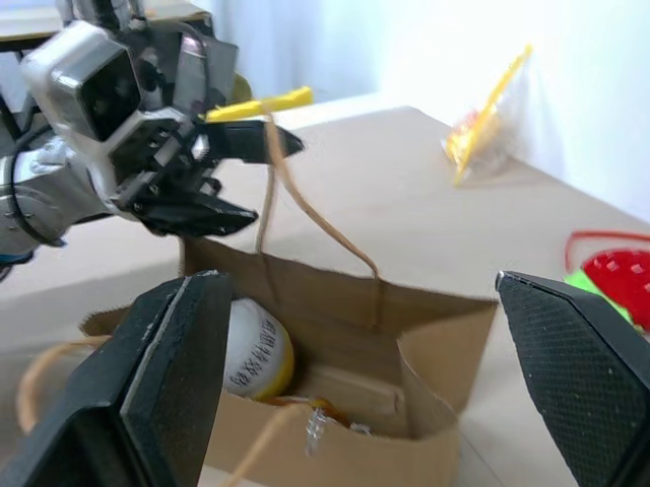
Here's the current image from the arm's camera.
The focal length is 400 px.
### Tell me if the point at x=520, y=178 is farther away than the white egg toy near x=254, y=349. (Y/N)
Y

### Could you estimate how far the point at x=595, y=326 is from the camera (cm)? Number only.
6.7

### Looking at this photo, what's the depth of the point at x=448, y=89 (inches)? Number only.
29.1

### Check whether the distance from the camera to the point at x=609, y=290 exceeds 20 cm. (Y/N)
Y

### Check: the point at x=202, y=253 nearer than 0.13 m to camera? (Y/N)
N

